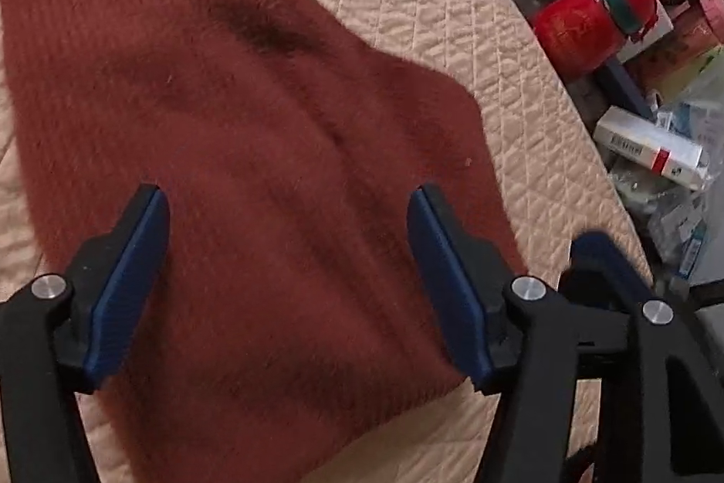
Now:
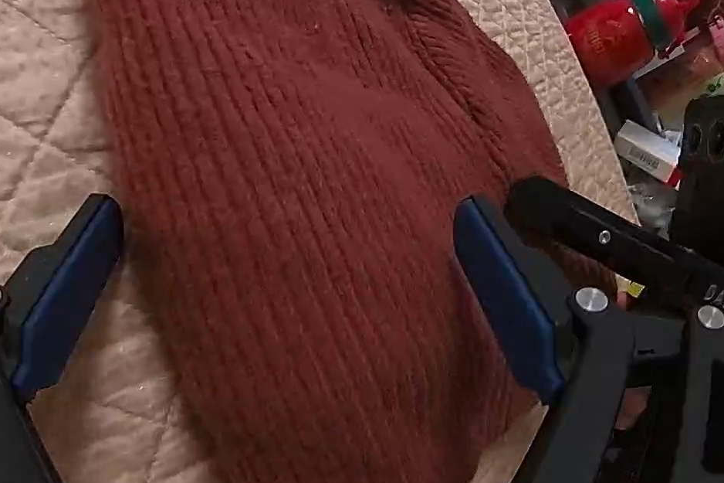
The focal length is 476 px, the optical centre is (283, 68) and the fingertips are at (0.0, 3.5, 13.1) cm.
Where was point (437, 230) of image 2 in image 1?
[277, 247]
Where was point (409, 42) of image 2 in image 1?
[275, 79]
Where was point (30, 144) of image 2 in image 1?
out of view
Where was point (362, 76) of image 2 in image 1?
[212, 117]
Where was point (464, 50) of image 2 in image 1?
[334, 78]
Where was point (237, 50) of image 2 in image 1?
[86, 114]
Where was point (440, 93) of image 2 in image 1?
[301, 123]
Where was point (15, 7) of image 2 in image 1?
out of view
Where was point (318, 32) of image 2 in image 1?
[170, 86]
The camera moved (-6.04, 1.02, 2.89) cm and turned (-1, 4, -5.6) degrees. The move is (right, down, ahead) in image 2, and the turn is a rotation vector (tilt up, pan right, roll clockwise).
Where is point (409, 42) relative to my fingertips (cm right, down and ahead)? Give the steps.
Match in image 1: (275, 79)
Lens distortion: small
Without the rotation = (275, 79) rotated by (1, -4, 5.6) degrees = (241, 68)
Shift in x = 241 − 409 = -168 px
Pixels from centre = 241 − 283 = -42 px
Depth = (focal length × move right − pixels from centre × move ahead) / shift = (476 × (-6.04) − (-42) × 2.89) / (-168) = (-2875.04 − (-121.38)) / (-168) = -2753.66 / (-168) = 16.4 cm
Right of the camera = (x − centre x) × depth / focal length = (409 − 283) × 16.4 / 476 = 4.3 cm
Down from the camera = (y − centre y) × depth / focal length = (42 − 68) × 16.4 / 476 = -0.9 cm
Offset = (right, down, depth) − fingertips = (4.3, -0.9, 16.4) − (0.0, 3.5, 13.1) = (4.3, -4.4, 3.3) cm
Is that point where the fingertips would close? no
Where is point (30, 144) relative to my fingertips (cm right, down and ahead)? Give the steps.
Match in image 1: out of view, so can't triangulate
Depth by eye ≈ 11.2 cm
Right of the camera ≈ -6.7 cm
Down from the camera ≈ 2.0 cm
Offset = (right, down, depth) − fingertips = (-6.7, 2.0, 11.2) − (0.0, 3.5, 13.1) = (-6.7, -1.5, -1.9) cm
Is that point where the fingertips would close? no
